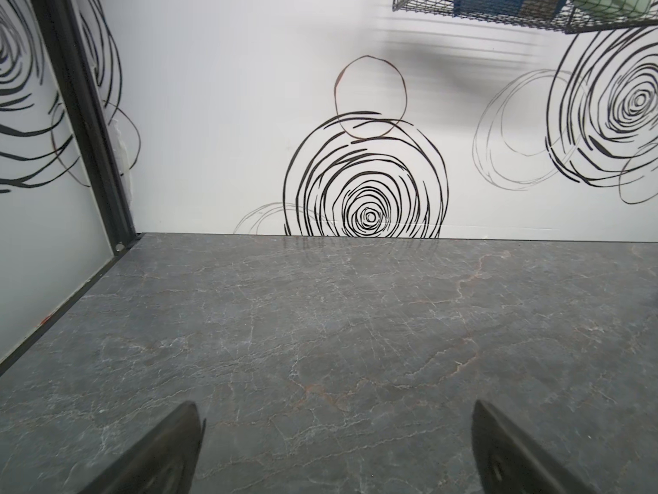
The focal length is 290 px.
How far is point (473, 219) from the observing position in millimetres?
566

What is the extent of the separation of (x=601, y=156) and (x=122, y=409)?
2.600 ft

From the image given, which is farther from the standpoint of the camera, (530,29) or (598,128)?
(598,128)

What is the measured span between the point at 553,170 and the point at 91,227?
0.80m

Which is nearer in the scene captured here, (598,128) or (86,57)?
(86,57)

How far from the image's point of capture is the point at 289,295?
362mm

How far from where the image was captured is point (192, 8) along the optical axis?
1.327 feet

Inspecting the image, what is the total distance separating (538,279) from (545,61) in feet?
1.08

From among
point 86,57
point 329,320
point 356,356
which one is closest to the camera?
point 356,356

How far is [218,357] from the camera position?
278 mm

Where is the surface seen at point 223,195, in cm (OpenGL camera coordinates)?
(-18.4, 8.4, -51.3)

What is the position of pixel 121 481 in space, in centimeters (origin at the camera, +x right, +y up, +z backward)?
(-4.5, -4.7, -6.3)

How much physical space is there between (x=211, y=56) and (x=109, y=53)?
0.466 feet

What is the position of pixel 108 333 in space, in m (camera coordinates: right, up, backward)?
(-0.220, -0.081, -0.295)

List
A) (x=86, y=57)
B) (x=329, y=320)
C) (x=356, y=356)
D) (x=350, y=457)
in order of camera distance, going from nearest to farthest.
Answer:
(x=350, y=457) < (x=356, y=356) < (x=329, y=320) < (x=86, y=57)

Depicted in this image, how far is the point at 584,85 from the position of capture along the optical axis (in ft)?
1.57

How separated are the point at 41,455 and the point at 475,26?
0.65m

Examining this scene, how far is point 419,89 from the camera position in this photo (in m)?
0.47

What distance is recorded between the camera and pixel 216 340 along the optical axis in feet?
0.97

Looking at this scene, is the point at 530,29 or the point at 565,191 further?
the point at 565,191

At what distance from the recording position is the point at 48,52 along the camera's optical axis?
0.37m

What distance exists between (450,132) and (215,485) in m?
0.54

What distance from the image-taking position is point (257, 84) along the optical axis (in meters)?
0.45
